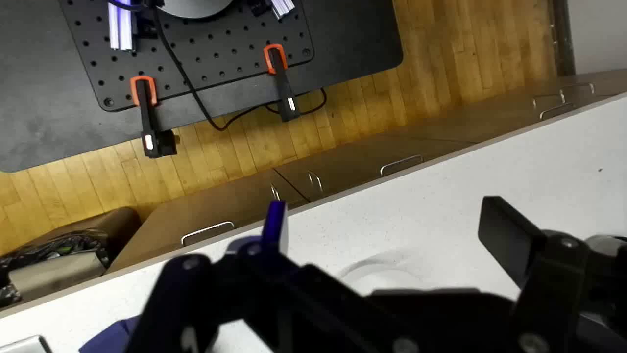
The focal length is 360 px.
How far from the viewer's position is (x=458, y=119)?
49.94 inches

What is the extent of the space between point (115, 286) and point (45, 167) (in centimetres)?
100.4

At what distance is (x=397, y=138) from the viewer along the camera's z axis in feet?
4.153

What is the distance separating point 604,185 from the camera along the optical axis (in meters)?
0.774

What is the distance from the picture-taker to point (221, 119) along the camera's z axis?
140.2 centimetres

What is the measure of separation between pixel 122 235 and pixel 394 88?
3.870 feet

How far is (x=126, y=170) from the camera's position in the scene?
4.445 ft

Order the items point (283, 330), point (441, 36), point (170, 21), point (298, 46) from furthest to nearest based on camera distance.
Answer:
1. point (441, 36)
2. point (298, 46)
3. point (170, 21)
4. point (283, 330)

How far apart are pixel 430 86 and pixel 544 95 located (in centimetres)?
46.5

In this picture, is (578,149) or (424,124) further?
(424,124)

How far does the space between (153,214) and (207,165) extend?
0.308m

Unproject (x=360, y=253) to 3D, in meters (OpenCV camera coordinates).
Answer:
(0.080, 0.149, 0.661)

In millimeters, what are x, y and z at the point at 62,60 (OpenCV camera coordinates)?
(-324, -143, 455)

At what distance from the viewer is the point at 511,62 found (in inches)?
65.91

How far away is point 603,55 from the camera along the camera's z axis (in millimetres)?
1519

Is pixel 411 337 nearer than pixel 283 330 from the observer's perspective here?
Yes

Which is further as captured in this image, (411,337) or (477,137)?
(477,137)

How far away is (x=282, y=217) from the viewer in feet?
0.458

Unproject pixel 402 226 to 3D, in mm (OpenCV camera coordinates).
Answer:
(162, 101, 674)

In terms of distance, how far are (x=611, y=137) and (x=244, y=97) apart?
30.28 inches

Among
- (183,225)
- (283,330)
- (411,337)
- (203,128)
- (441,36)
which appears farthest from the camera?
(441,36)

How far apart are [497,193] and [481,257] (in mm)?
133

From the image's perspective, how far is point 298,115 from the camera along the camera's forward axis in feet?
1.666
